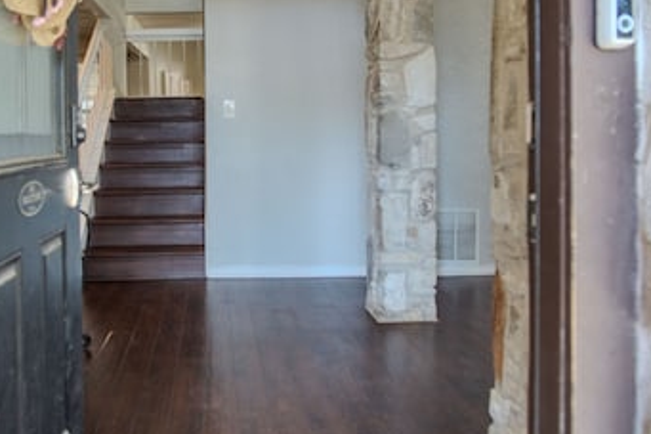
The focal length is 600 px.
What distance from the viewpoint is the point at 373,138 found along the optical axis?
350 cm

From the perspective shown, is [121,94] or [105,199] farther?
[121,94]

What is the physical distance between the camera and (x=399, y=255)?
3526 millimetres

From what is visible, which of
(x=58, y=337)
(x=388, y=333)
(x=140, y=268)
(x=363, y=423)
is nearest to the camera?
(x=58, y=337)

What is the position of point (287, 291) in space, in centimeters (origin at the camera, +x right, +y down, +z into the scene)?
(-27, 49, 413)

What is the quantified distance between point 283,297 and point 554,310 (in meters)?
3.18

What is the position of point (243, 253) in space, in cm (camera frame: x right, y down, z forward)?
(-62, 26, 445)

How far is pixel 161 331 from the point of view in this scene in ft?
10.5

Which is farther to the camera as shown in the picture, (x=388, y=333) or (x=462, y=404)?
(x=388, y=333)

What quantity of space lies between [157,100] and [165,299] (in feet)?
7.68

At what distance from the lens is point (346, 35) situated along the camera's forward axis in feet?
14.3

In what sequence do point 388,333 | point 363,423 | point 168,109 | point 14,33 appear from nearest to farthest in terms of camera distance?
point 14,33, point 363,423, point 388,333, point 168,109

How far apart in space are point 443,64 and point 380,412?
2735 millimetres

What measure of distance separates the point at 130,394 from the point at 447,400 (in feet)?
4.06

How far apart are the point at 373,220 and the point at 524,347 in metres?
1.73

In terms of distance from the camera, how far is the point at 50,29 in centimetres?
123

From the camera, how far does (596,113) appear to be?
0.82 m

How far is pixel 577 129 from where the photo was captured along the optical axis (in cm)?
83

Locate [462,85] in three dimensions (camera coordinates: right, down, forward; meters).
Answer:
(0.96, -0.95, 4.41)

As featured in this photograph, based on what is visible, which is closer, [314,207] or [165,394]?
[165,394]

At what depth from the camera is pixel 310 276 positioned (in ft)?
14.8

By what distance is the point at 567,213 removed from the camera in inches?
33.3

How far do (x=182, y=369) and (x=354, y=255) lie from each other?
2088 mm
